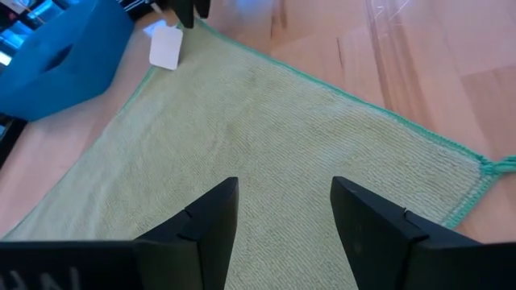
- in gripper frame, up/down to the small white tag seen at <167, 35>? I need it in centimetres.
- Up by 8 cm.
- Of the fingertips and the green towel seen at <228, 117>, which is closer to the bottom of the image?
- The fingertips.
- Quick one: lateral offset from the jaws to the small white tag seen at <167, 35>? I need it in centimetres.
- Left by 13 cm.
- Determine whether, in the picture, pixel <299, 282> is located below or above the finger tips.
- Below.
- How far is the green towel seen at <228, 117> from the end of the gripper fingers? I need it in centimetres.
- ~15 cm.
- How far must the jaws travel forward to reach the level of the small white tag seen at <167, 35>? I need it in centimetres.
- ~26 cm.
